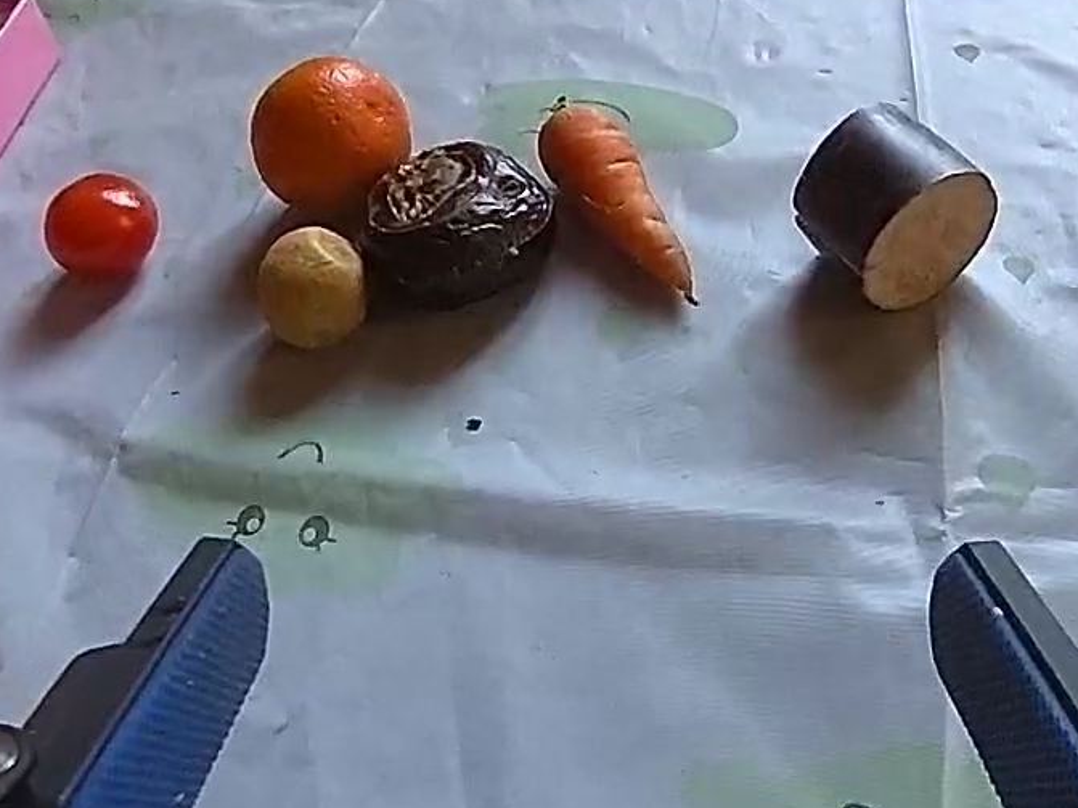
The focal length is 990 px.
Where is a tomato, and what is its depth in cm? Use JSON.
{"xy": [100, 225], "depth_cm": 22.2}
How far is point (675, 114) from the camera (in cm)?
25.1
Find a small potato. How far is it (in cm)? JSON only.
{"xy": [314, 277], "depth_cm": 19.5}
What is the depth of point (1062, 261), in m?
0.20
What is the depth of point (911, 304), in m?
0.20
